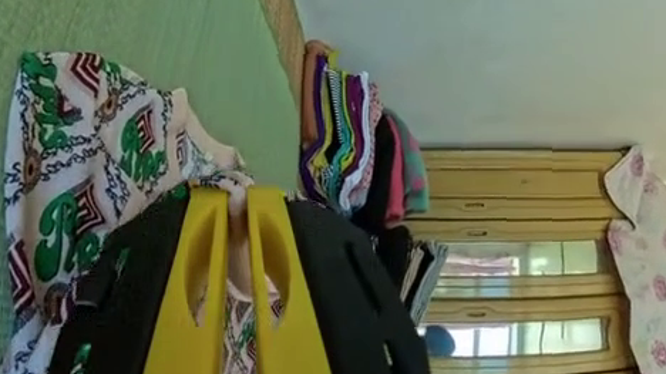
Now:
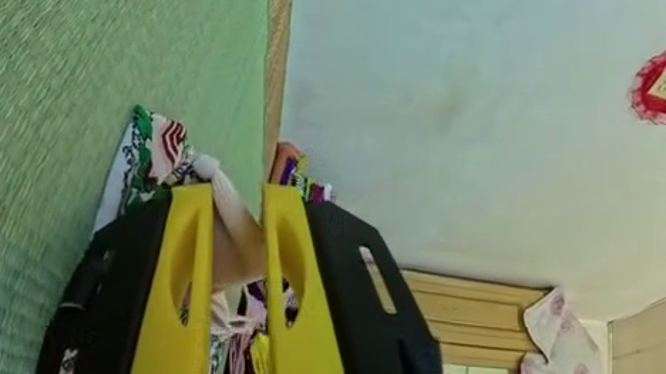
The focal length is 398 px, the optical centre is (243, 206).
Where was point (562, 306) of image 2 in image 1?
[643, 166]
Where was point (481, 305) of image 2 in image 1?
[556, 174]
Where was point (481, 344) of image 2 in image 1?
[562, 217]
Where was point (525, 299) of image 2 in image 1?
[603, 162]
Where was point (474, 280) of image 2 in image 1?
[545, 149]
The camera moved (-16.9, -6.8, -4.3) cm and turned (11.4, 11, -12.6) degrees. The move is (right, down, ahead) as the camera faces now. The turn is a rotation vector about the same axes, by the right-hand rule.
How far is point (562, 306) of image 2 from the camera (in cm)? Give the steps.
Same point in image 1: (643, 166)
Lens distortion: too large to triangulate
Depth by eye ~ 344.7 cm
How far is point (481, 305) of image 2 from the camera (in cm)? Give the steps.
Same point in image 1: (556, 174)
Lens distortion: too large to triangulate
Depth by eye ~ 361.1 cm
